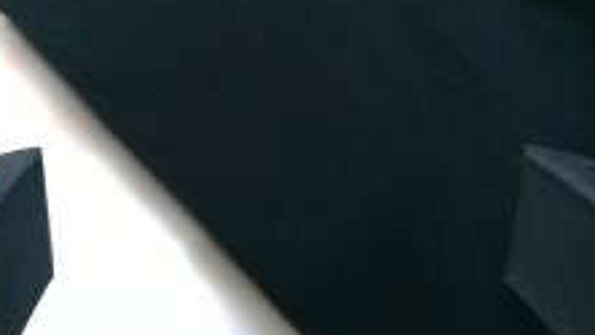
Q1. Find the depth of point 25,266. Report lengths in centimetres. Leave out the unit.
A1. 8.6

Q2. How far is point 4,38 from point 473,213? Report lengths in centimetres. Leave out the unit.
A2. 14.6

Q3. If you measured from the camera, how much farther would point 4,38 be than point 247,258? Report lengths in centimetres. Leave out the unit.
A3. 2.7

